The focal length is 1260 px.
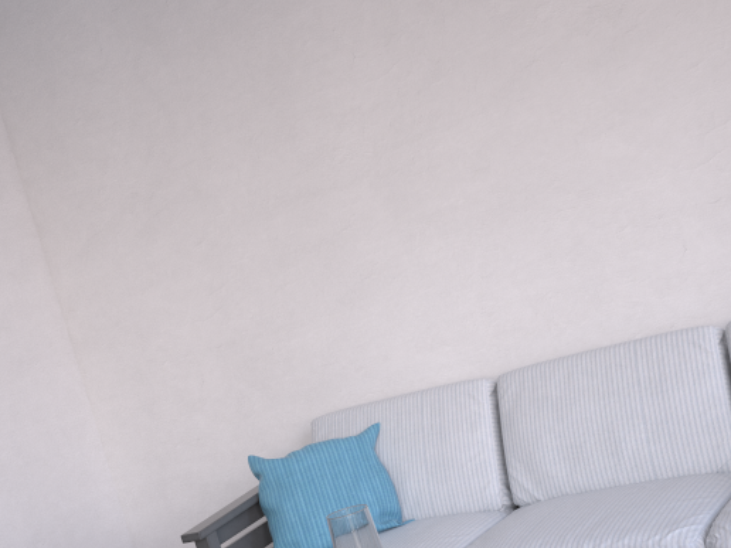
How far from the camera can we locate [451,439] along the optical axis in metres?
3.73

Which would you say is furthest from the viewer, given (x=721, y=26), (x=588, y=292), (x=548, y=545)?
(x=588, y=292)

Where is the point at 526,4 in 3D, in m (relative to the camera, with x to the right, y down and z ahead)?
(0.46, -0.77, 3.72)

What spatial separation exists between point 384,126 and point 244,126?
1.74 ft

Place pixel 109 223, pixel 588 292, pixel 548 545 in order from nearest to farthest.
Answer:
pixel 548 545, pixel 588 292, pixel 109 223

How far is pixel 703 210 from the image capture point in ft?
11.7

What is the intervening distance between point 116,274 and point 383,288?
1.11 metres

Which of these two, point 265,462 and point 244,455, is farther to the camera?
point 244,455

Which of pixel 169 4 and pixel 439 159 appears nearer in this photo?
pixel 439 159

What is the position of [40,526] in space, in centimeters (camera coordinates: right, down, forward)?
(-116, 90, 438)

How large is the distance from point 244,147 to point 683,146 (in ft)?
4.76

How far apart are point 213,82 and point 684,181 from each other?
1.61m

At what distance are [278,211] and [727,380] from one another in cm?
157

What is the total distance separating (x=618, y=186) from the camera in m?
3.66

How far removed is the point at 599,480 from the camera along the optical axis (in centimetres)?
346

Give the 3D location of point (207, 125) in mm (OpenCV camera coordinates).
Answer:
(-543, -511, 4307)

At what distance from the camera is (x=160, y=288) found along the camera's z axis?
4505 millimetres

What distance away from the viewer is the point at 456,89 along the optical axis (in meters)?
3.85

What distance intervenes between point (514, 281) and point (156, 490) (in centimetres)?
167

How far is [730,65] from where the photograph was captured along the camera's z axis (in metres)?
3.47

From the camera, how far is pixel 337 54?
403 cm

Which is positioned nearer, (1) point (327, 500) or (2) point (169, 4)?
(1) point (327, 500)

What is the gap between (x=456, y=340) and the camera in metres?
3.97
